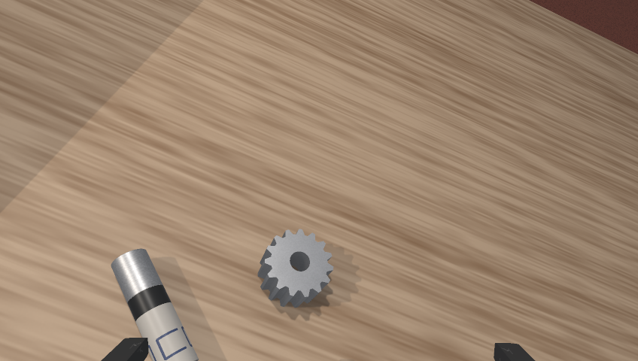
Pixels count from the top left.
Please state the horizontal and vertical adjustment that aligns the gripper's axis with the spot at [229, 78]. A rough figure will do. Use a full sentence.
=> To point right at the spot at [229, 78], I need to shift 8 centimetres to the left and 10 centimetres up.
Sideways adjustment for the battery? A rough figure will do. Use a full sentence.
=> In the left-right direction, the battery is displaced from the claw by 8 centimetres to the left.
Test item: indicate whether the gear is located left or right of the gripper. Use a full sentence.
=> Compared with the jaws, the gear is off to the left.
What's the depth to the spot at [34, 165]? A rough figure will do. Use a full sentence.
=> The range from the camera to the spot at [34, 165] is 22 centimetres.
Find how much the spot at [34, 165] is above or below the end effector axis, per the wrist camera. A rough figure will do. Use a full sentence.
=> In the eye-in-hand camera, the up/down gap between the gripper's aim and the spot at [34, 165] is 4 centimetres up.
Fingertips: closer than 43 centimetres to the spot at [481, 313]?
=> Yes
